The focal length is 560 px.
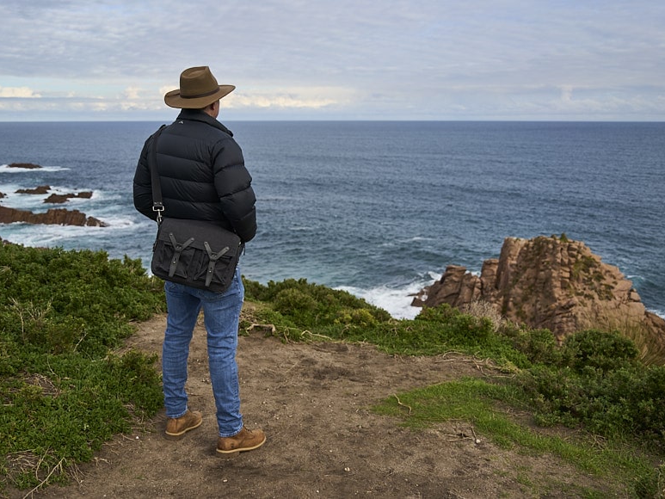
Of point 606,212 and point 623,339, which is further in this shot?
point 606,212

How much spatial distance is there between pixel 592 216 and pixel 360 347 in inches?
1922

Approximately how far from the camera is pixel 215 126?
13.9 ft

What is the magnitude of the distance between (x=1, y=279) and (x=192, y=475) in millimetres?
5210

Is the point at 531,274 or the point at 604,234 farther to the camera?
the point at 604,234

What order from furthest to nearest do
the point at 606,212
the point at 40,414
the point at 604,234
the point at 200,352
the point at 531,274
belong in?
the point at 606,212 → the point at 604,234 → the point at 531,274 → the point at 200,352 → the point at 40,414

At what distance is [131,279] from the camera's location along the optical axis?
940cm

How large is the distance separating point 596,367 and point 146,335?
6.42 m

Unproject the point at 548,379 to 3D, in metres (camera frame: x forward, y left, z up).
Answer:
(6.25, -2.43, -1.47)

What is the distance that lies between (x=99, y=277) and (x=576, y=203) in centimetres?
5675

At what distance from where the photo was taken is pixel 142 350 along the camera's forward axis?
7.31 m

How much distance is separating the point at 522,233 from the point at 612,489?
138 feet

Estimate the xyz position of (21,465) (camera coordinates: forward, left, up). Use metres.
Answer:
(4.35, 2.39, -1.65)

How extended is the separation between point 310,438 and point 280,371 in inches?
76.4

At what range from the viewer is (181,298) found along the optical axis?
4606 millimetres

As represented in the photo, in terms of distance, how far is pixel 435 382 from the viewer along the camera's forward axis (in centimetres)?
706

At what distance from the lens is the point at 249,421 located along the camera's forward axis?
18.0 feet

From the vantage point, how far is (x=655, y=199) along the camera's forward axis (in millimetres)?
59015

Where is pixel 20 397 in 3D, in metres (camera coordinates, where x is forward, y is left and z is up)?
(5.11, 2.81, -1.34)

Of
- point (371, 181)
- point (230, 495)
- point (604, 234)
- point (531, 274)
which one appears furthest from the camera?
point (371, 181)

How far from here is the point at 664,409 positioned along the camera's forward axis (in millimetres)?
5423

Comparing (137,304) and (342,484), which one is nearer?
(342,484)

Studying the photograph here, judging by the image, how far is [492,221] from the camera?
49359 mm
